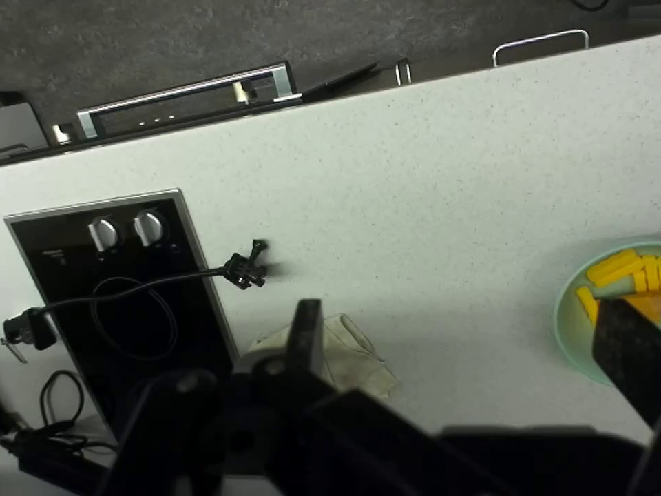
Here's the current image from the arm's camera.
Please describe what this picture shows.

The picture shows a pale speckled countertop seen from above, with a black cooktop and a cable on the left, a beige cloth near the centre, a green bowl of yellow pieces on the right, and dark, blurred equipment in the foreground.

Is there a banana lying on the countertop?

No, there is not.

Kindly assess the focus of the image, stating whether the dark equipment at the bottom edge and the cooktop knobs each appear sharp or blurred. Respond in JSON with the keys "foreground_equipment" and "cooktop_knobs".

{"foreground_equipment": "blurred", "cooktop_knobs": "sharp"}

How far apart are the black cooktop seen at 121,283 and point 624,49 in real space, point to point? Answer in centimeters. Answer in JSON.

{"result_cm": 68.9}

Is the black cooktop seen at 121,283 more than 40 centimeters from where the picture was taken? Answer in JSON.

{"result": true}

